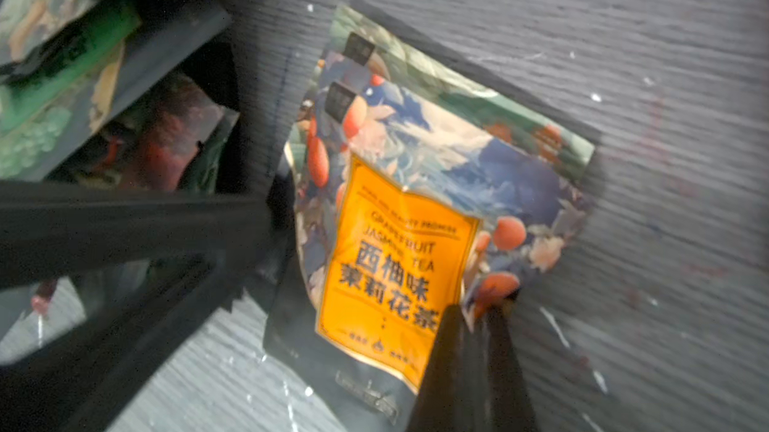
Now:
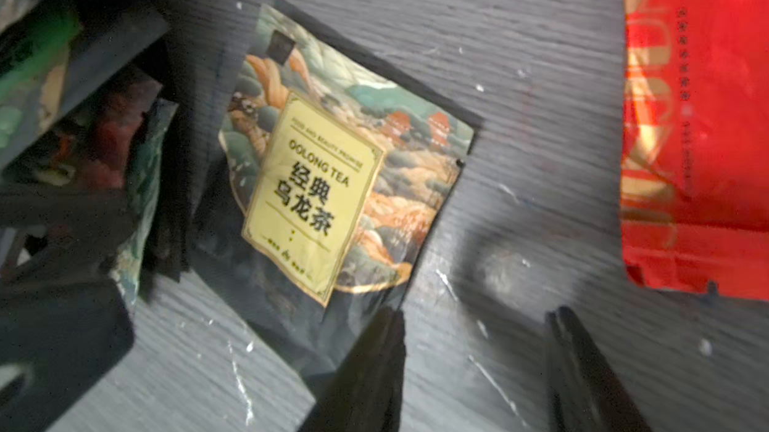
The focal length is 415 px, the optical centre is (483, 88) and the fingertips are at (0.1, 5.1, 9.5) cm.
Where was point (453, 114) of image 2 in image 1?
[566, 127]
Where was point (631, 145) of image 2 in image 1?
out of view
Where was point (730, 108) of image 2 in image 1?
out of view
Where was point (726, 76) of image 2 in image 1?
out of view
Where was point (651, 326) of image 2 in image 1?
out of view
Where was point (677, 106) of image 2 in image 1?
out of view
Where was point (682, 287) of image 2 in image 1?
out of view
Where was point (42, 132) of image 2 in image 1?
[91, 134]
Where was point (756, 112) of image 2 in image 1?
out of view
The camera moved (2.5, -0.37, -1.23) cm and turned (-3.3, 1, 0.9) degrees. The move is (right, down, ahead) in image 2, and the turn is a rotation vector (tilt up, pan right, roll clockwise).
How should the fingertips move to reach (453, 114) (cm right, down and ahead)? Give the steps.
Match in image 1: (566, 127)
Lens distortion: small
Without the rotation = (566, 127) rotated by (3.3, -1, -0.9) degrees = (559, 102)
Parallax in x = 559 - 453 = 106 px
Pixels from centre = 559 - 483 = 76 px
Depth = (focal length · move right - pixels from centre · move ahead) / parallax = (415 · 2.5 - 76 · (-1.23)) / 106 = (1037.5 - (-93.48)) / 106 = 1130.98 / 106 = 10.7 cm
Right of the camera = (x - centre x) · depth / focal length = (453 - 483) · 10.7 / 415 = -0.8 cm
Down from the camera = (y - centre y) · depth / focal length = (114 - 88) · 10.7 / 415 = 0.7 cm
Offset = (right, down, depth) - fingertips = (-0.8, 0.7, 10.7) - (0.1, 5.1, 9.5) = (-0.9, -4.4, 1.2) cm
Would closing now pinch that exact spot? no
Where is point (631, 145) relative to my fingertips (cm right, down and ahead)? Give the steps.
Match in image 1: out of view, so can't triangulate
Estimated depth ≈ 8.6 cm
Right of the camera = (x - centre x) · depth / focal length = (631 - 483) · 8.6 / 415 = 3.1 cm
Down from the camera = (y - centre y) · depth / focal length = (145 - 88) · 8.6 / 415 = 1.2 cm
Offset = (right, down, depth) - fingertips = (3.1, 1.2, 8.6) - (0.1, 5.1, 9.5) = (3.0, -3.9, -0.9) cm
Would closing now pinch that exact spot? no
